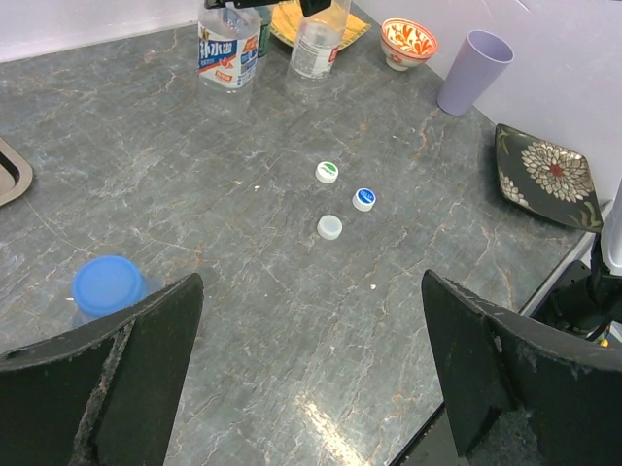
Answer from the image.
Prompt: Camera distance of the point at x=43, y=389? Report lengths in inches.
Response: 2.5 inches.

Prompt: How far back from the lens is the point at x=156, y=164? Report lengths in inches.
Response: 19.6 inches.

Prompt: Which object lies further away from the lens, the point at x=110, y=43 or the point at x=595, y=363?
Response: The point at x=110, y=43.

